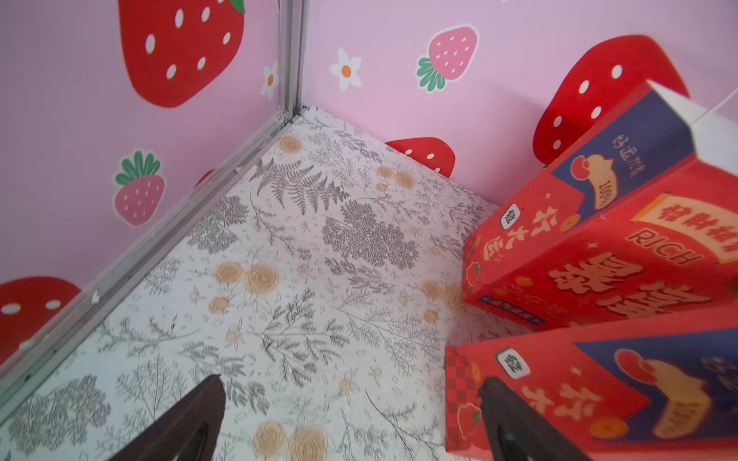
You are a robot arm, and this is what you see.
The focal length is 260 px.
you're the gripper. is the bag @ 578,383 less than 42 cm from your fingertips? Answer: Yes
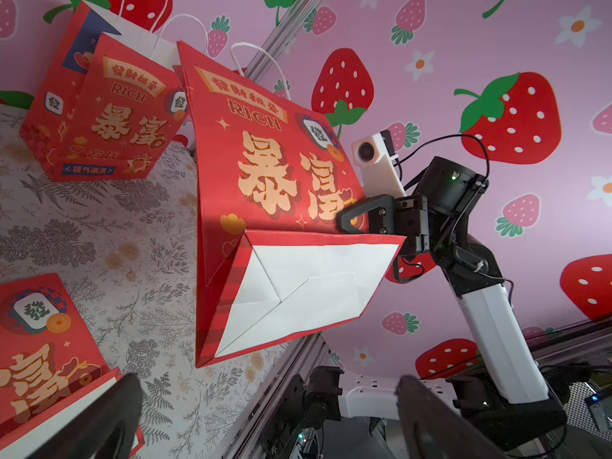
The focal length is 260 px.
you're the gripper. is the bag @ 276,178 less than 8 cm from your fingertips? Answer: No
